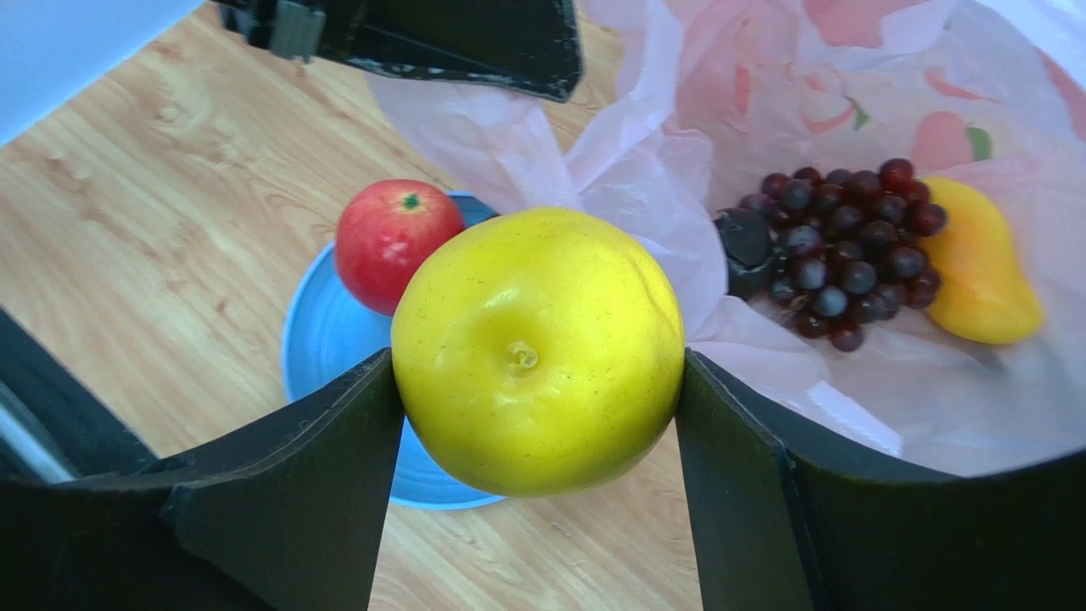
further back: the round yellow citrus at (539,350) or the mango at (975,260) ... mango
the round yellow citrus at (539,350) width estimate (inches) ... 3
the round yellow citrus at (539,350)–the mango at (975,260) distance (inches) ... 14
